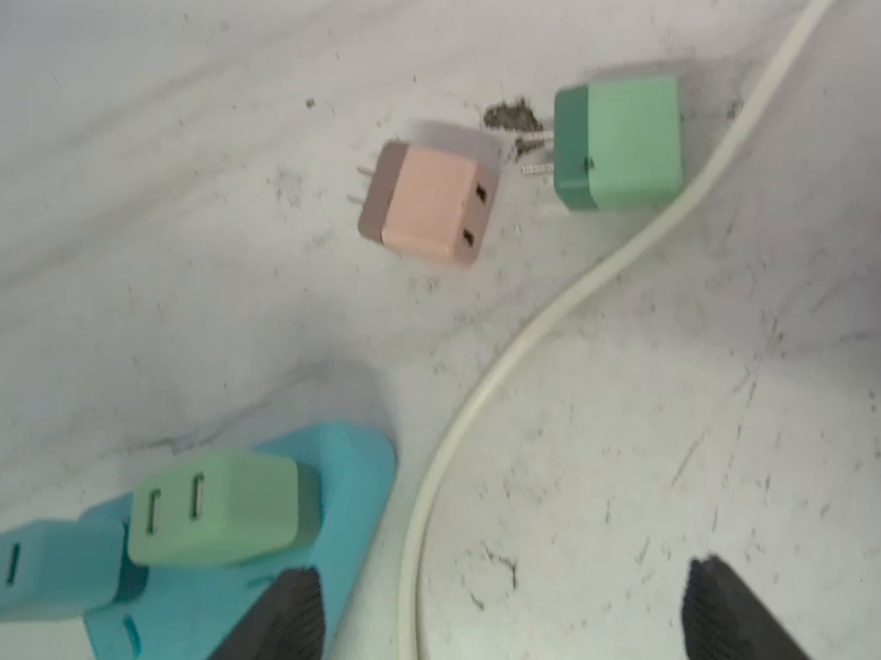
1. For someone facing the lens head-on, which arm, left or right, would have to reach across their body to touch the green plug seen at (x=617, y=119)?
right
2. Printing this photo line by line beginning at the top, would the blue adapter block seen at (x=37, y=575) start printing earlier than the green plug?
no
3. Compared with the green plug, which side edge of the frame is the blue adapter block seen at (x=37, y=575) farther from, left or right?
right
